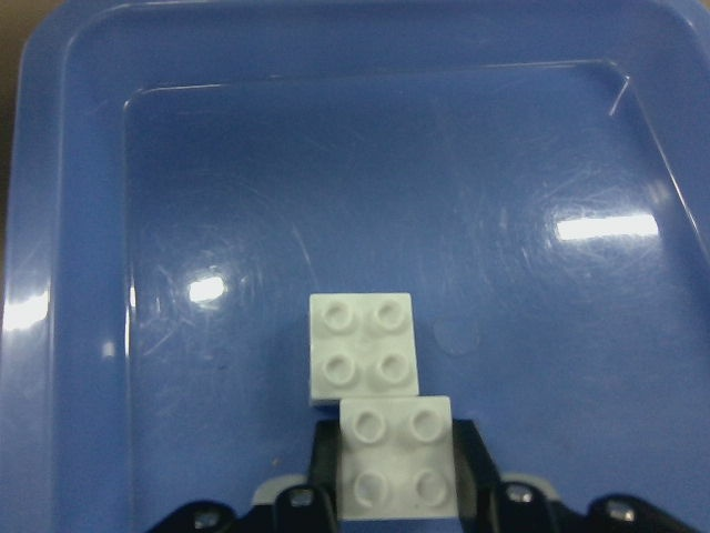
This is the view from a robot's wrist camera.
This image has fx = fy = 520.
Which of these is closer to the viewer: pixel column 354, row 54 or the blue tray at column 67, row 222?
The blue tray at column 67, row 222 is nearer the lens.
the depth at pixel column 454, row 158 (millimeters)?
It's about 207 mm away.
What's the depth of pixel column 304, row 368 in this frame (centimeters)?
Around 17.0 cm.
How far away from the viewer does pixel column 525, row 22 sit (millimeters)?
Estimated at 214 mm.
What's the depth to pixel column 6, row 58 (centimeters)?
20.4 cm, roughly.
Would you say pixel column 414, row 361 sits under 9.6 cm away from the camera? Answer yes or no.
no
